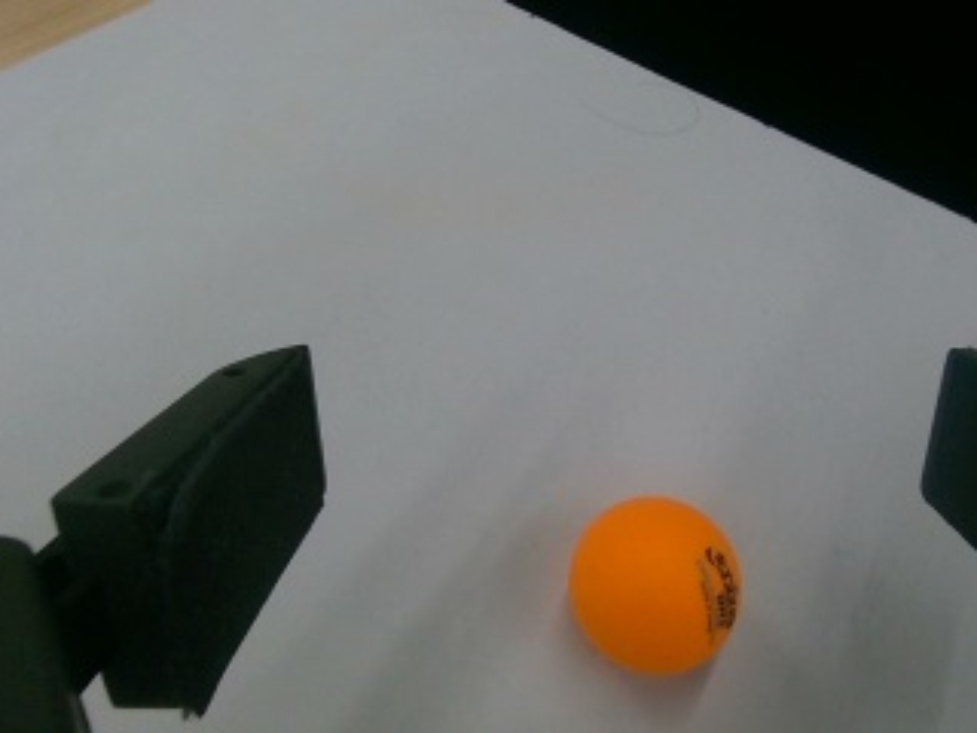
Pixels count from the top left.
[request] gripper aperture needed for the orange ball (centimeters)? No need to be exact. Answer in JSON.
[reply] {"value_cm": 4}
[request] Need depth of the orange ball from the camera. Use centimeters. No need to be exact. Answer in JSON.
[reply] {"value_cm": 14}
